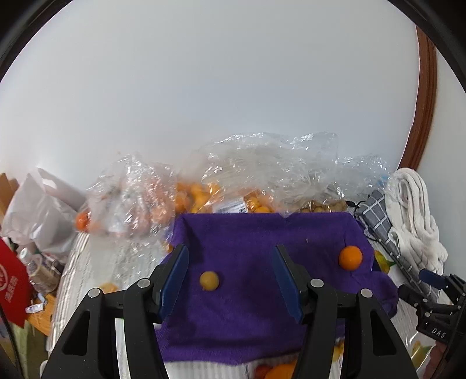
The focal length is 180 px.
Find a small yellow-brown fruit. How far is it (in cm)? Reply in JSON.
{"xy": [209, 280], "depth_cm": 21.4}
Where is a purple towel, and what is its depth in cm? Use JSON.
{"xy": [240, 323], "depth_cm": 18.7}
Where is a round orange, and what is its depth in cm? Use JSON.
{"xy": [350, 258], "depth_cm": 22.9}
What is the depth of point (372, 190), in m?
0.347
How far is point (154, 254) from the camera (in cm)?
26.1
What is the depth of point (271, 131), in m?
0.331
